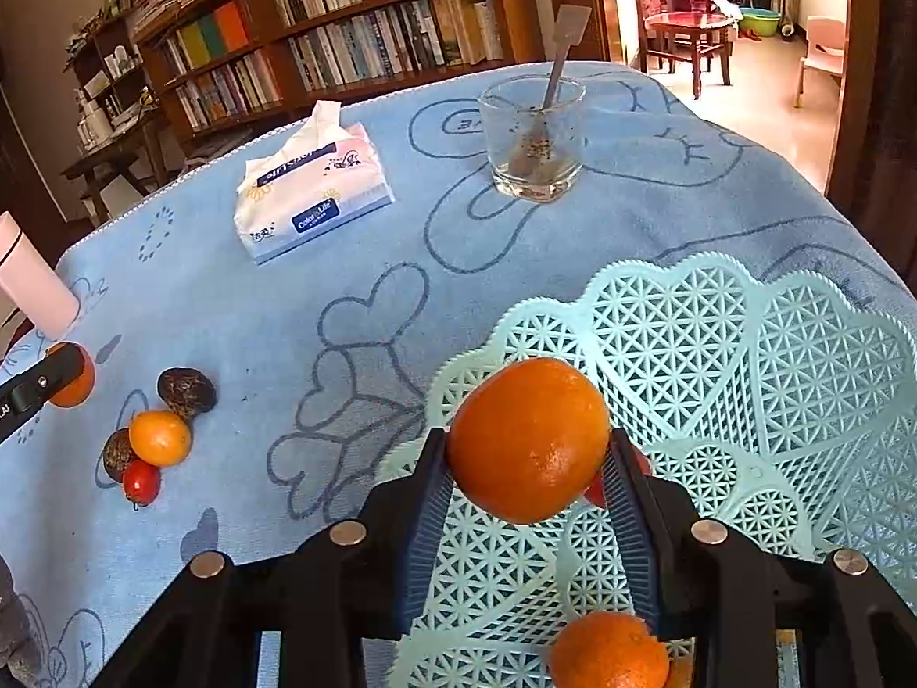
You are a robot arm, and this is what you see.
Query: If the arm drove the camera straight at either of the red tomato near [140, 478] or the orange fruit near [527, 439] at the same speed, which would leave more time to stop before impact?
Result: the red tomato
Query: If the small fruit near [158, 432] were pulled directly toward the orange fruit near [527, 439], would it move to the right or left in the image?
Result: right
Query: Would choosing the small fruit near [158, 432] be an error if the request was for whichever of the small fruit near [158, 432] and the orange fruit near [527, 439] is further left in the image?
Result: no
